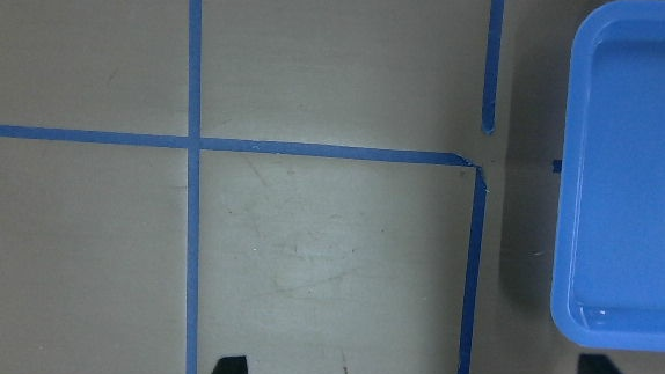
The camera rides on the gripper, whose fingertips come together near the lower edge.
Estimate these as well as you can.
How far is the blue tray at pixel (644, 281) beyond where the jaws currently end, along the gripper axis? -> 280 mm along the approach axis.
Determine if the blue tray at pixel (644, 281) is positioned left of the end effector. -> no
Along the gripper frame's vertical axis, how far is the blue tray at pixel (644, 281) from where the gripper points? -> You'd move 68 mm down.
